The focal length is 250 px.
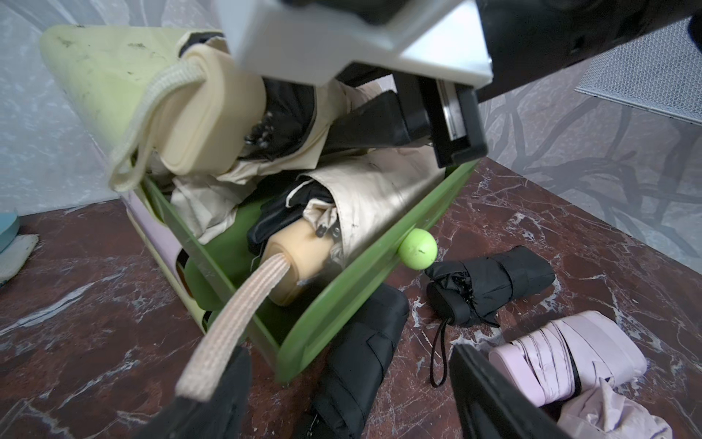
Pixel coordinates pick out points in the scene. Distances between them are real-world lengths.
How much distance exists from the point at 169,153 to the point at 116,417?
24.2 centimetres

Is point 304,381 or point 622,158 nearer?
point 304,381

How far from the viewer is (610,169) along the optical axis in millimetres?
555

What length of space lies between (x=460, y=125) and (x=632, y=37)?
0.069 m

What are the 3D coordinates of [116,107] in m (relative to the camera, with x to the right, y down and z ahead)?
(-0.124, -0.055, 0.130)

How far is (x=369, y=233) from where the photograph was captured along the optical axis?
0.124m

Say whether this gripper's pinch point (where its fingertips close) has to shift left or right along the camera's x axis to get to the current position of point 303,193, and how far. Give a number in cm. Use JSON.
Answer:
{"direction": "left", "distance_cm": 2.4}

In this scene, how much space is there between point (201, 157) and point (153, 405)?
0.237 meters

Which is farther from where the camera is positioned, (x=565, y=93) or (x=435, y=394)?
(x=565, y=93)

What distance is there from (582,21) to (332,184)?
0.110 metres

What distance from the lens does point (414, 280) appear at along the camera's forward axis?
35.1cm

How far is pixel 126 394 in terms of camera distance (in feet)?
0.715

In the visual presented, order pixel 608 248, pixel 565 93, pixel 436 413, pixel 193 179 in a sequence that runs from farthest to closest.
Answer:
pixel 565 93
pixel 608 248
pixel 436 413
pixel 193 179

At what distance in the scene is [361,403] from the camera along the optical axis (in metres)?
0.196

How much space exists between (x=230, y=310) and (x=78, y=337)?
30.3 cm

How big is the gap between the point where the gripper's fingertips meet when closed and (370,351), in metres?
0.144

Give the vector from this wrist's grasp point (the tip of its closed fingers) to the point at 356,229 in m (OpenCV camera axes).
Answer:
(0.003, -0.045, 0.023)

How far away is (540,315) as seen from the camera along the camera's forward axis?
1.092ft

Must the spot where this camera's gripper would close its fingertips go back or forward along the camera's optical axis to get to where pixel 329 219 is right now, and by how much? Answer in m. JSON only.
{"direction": "forward", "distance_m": 0.020}

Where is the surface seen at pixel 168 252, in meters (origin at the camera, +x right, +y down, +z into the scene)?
(-0.125, 0.022, 0.170)

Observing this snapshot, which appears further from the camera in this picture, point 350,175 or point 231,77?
point 350,175

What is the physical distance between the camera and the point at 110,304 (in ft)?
0.899

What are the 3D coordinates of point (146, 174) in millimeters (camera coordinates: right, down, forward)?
(-101, -20, 122)

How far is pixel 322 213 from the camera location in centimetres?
11.9

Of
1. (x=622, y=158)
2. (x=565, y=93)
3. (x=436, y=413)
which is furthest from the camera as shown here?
(x=565, y=93)

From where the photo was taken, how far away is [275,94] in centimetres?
10.7

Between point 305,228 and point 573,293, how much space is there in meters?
0.450
